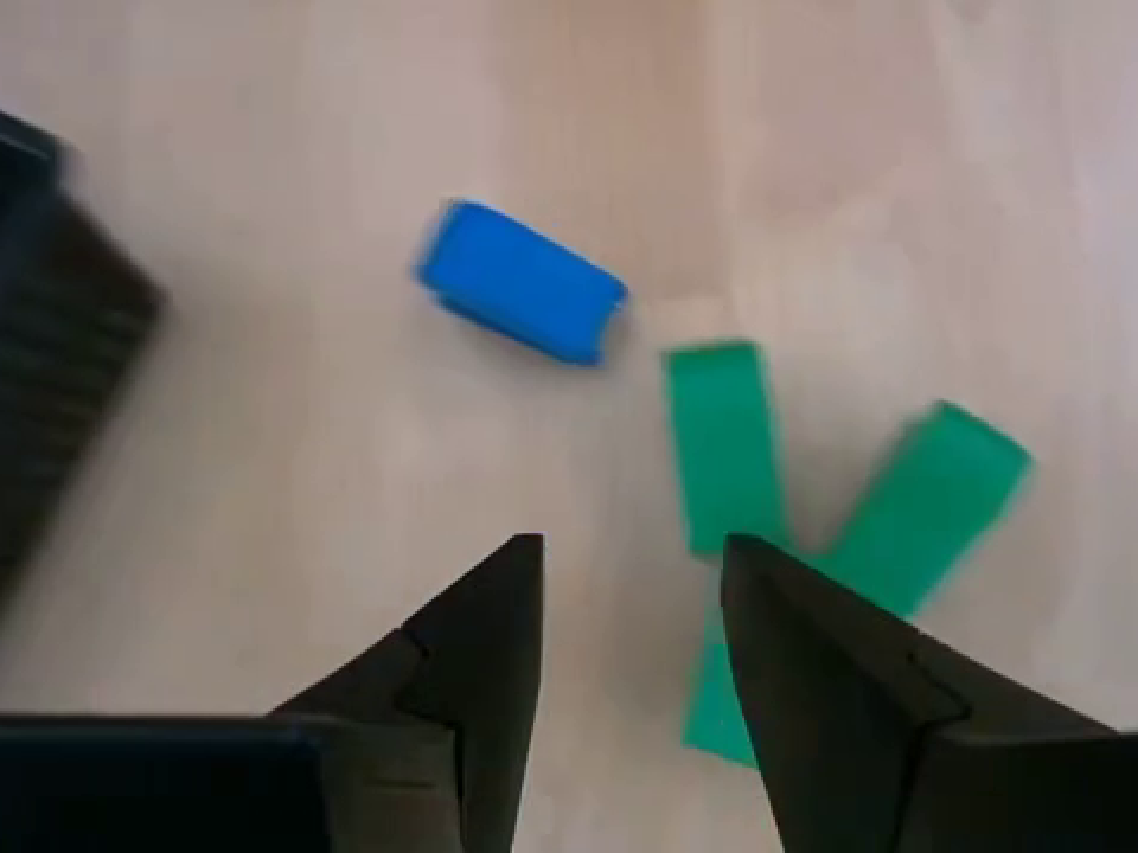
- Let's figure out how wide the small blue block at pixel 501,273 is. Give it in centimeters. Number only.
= 2.0
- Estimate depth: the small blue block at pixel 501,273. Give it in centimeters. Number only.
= 14.9
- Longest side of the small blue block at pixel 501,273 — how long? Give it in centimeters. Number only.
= 3.7
